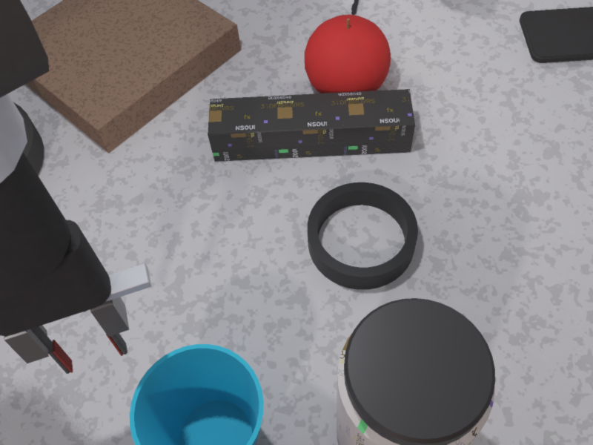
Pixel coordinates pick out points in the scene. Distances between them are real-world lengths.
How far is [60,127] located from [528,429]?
511 millimetres

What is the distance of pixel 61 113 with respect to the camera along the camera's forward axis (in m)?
0.653

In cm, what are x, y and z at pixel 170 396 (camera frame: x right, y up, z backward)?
(-8.9, -12.3, -45.2)

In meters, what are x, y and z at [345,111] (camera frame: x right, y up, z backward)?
(0.045, 0.101, -0.583)

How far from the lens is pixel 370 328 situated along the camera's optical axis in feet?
1.160

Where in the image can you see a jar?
[413,377]

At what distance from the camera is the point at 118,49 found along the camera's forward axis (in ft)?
2.125

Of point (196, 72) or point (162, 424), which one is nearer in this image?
point (162, 424)

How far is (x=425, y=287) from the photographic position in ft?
1.749

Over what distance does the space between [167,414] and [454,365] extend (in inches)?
8.64

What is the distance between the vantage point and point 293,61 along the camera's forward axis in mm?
677

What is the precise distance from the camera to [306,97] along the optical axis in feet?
1.950

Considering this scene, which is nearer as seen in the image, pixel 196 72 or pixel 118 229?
pixel 118 229

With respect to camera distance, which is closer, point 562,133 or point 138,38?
point 562,133

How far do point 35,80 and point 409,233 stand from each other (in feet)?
1.301

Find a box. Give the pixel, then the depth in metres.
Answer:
(311,125), 0.576 metres

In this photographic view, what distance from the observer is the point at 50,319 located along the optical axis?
352 millimetres

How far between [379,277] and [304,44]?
11.75 inches

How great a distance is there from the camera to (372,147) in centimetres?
59.8
